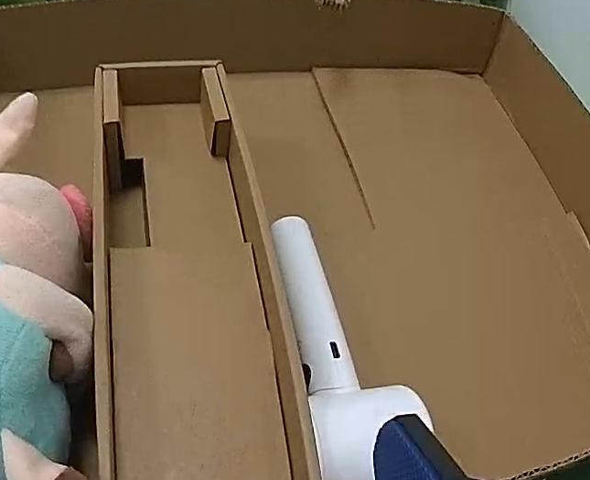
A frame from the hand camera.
> camera to the surface at x=35, y=390 distance pls
(in mm) Format: JSON
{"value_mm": 173}
> camera to the surface at x=488, y=464 distance pls
(in mm) Format: JSON
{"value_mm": 260}
> camera to the surface at x=284, y=28 distance pls
(in mm) Format: JSON
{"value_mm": 409}
